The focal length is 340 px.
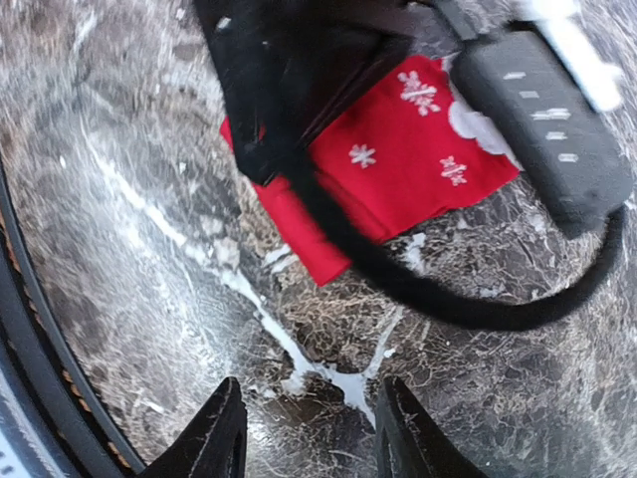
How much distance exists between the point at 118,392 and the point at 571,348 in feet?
0.83

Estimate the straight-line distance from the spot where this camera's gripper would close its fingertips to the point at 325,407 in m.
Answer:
0.06

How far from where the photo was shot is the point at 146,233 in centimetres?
14.6

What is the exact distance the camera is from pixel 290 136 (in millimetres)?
116

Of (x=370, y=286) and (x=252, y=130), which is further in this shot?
(x=370, y=286)

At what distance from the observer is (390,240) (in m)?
0.15

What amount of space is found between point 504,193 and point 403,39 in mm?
103

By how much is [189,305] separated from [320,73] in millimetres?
110

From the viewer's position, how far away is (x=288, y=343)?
0.479ft

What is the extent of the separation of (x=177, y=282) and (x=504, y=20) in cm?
25.8

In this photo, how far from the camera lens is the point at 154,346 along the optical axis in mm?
141

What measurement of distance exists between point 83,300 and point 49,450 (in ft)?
0.32

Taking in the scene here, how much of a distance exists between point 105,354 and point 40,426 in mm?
72

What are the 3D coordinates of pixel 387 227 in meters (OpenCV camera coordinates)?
(0.035, -0.005, 0.148)

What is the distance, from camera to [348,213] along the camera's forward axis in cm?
14.8

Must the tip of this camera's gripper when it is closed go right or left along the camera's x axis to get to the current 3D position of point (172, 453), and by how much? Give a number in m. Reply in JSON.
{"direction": "left", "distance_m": 0.031}

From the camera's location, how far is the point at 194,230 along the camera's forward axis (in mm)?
148

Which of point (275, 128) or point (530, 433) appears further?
point (530, 433)

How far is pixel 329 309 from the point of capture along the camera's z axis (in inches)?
5.86

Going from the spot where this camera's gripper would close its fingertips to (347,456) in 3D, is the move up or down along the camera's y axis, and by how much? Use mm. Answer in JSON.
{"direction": "down", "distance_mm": 54}

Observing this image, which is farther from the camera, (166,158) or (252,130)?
(166,158)

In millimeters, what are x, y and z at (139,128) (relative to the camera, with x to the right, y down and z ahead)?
(-84, -55, 150)

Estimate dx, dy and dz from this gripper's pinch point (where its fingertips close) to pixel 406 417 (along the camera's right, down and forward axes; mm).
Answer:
(25, -6, -16)

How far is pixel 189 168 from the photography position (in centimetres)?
15.0

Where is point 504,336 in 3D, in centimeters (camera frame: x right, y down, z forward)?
(10.2, 5.1, 15.4)
